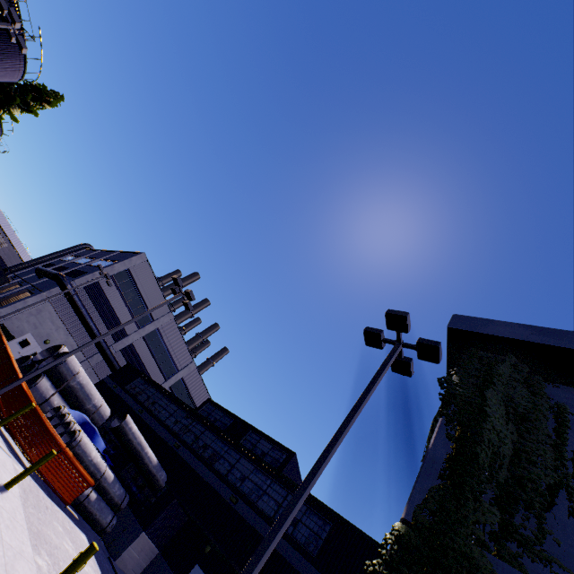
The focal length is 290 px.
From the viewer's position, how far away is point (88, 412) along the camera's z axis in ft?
65.3

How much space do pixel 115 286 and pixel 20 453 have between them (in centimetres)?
2228

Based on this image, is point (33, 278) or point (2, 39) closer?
point (2, 39)

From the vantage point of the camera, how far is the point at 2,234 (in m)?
57.8

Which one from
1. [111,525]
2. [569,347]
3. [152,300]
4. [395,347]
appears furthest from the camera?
[152,300]

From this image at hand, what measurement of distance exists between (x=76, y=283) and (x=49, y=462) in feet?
70.4

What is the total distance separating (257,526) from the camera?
13930mm

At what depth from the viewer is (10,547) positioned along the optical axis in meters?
6.14

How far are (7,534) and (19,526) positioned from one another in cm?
99

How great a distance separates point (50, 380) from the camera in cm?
1838

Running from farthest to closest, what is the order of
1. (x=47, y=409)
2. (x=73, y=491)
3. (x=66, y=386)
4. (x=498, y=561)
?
(x=66, y=386) > (x=47, y=409) > (x=73, y=491) > (x=498, y=561)

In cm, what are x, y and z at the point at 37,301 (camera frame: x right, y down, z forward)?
(-2203, 131, 2531)

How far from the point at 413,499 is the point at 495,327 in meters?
5.02

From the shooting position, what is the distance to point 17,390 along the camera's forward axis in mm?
13617

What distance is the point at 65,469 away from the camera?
12.5m

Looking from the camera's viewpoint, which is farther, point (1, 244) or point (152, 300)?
point (1, 244)

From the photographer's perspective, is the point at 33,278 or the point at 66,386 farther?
the point at 33,278

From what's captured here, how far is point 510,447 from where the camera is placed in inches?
223

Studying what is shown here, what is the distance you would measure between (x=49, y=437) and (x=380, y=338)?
47.3 ft

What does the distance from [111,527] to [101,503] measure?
131 centimetres

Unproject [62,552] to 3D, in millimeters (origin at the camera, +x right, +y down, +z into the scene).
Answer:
(-7113, 8419, 9086)

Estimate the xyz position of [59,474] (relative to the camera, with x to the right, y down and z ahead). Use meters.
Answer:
(-9.79, 8.09, 12.36)

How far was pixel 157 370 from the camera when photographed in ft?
119
